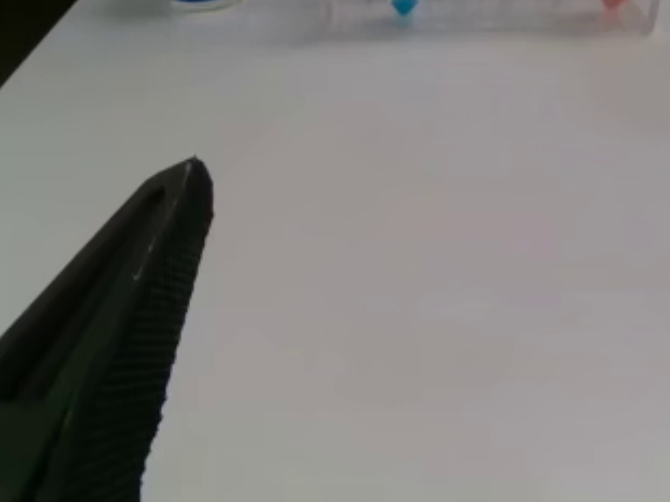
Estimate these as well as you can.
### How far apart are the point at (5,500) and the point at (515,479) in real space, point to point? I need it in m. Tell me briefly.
About 0.200 m, straight-line.

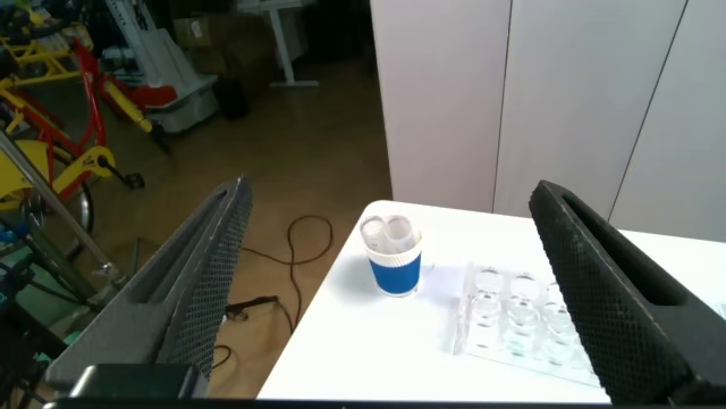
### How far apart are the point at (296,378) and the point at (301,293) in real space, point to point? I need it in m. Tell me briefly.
About 1.109 m, straight-line.

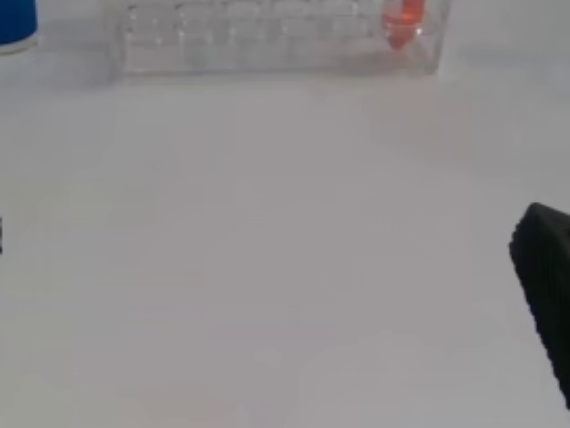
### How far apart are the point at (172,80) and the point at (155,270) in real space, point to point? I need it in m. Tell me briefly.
About 0.199 m, straight-line.

